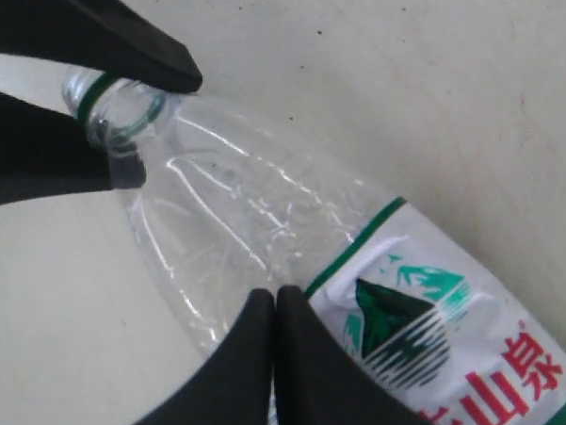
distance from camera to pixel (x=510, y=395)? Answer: 0.10 meters
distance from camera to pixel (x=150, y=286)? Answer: 0.17 meters
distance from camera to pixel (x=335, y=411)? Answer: 0.07 meters
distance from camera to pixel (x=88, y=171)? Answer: 0.13 meters
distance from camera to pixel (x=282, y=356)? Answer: 0.09 meters
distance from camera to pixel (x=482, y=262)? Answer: 0.12 meters
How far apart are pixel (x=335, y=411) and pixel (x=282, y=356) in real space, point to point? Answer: 0.03 meters
